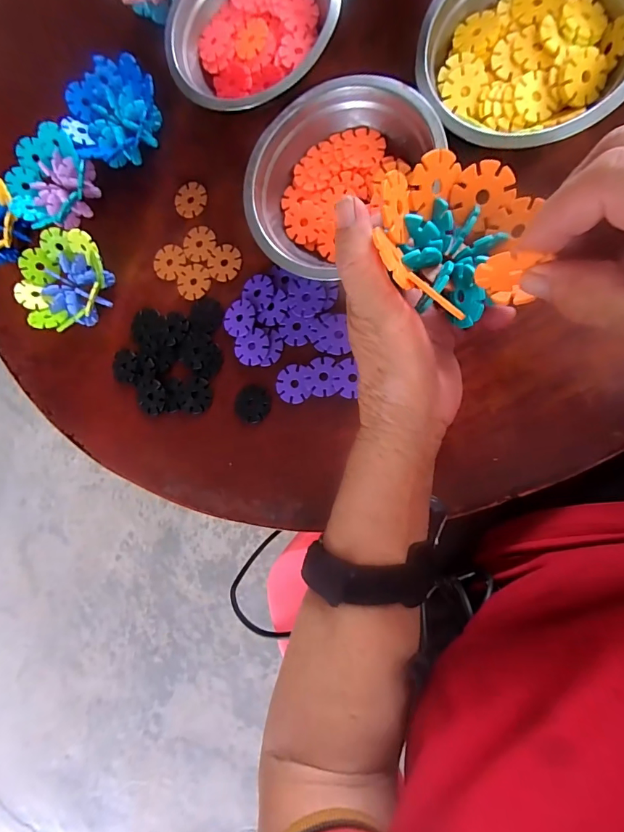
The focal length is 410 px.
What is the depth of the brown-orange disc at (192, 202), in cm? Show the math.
Edge pixels: (191, 181), (191, 219)
Real size ≈ 3.5 cm
Apparent size = 219 − 181 = 38 px
Distance = focal length × real size ÷ apparent size = 410 × 3.5 ÷ 38 = 37.8 cm
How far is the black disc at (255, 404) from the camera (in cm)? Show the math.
Edge pixels: (253, 384), (253, 424)
Real size ≈ 3.4 cm
Apparent size = 424 − 384 = 40 px
Distance = focal length × real size ÷ apparent size = 410 × 3.4 ÷ 40 = 34.9 cm
